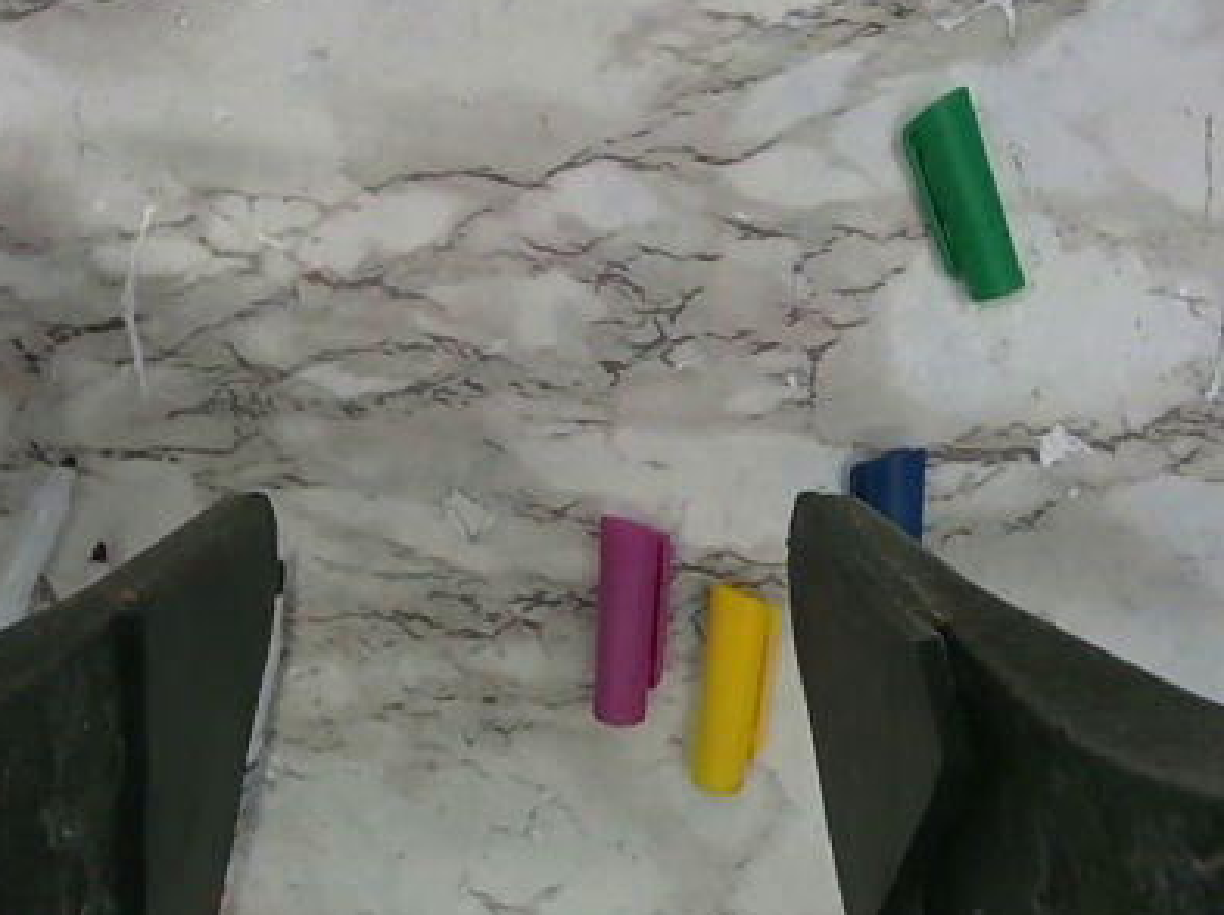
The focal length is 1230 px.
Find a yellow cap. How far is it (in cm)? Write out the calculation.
Pixel: (733, 686)
Edge pixels: (721, 796), (747, 589)
Span in pixels = √((747 - 721)² + (796 - 589)²) = 209 px
Real span ≈ 4.2 cm
Distance from the camera = focal length × real span / span in pixels = 1230 × 4.2 / 209 = 24.7 cm
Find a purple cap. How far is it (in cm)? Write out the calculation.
Pixel: (627, 617)
Edge pixels: (626, 727), (637, 522)
Span in pixels = √((637 - 626)² + (727 - 522)²) = 205 px
Real span ≈ 4.1 cm
Distance from the camera = focal length × real span / span in pixels = 1230 × 4.1 / 205 = 24.6 cm
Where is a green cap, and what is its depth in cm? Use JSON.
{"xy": [960, 194], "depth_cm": 24.1}
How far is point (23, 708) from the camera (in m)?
0.08
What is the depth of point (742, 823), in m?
0.26
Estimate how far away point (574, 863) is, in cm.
25.6
